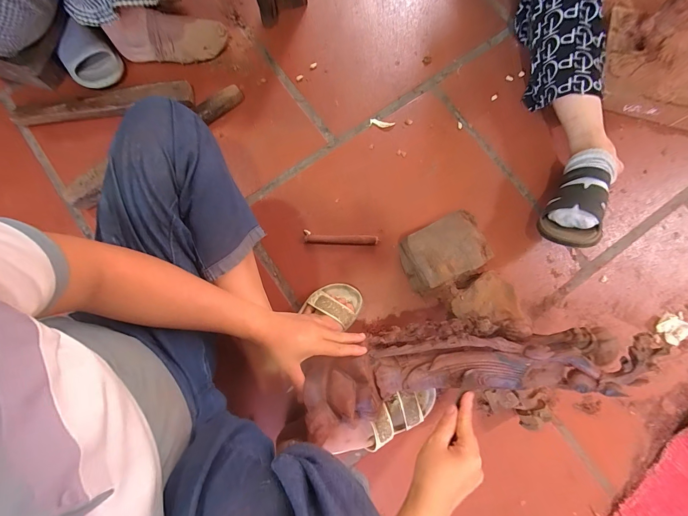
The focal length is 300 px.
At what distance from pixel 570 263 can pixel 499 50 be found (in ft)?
1.59

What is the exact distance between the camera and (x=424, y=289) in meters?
0.53

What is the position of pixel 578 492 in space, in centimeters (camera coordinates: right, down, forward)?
(41.1, 41.2, 53.2)

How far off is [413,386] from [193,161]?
43.0 centimetres

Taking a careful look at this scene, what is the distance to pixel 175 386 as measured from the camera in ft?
1.13

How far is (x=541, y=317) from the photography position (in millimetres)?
588

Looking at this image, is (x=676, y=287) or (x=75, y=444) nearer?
(x=75, y=444)

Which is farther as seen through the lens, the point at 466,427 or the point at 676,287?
the point at 676,287

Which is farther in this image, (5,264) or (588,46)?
(588,46)

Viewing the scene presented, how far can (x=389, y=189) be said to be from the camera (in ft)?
2.06

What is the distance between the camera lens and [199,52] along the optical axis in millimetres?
648

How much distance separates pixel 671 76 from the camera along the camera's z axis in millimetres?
588

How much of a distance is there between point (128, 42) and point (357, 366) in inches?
30.38

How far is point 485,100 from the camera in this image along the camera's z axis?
660mm

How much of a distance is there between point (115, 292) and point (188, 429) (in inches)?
6.52

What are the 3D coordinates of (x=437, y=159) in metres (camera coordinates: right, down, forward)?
(0.196, -0.206, 0.637)

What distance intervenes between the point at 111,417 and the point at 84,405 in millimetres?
25

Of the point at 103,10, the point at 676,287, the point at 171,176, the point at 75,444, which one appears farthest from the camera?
the point at 676,287

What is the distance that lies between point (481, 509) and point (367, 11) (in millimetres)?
1034

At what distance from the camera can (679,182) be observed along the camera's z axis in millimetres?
628

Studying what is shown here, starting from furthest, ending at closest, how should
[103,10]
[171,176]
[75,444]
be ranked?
[103,10] > [171,176] > [75,444]

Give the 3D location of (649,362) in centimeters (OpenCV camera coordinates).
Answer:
(34.3, 11.8, 34.1)

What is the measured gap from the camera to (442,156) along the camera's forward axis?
25.12 inches
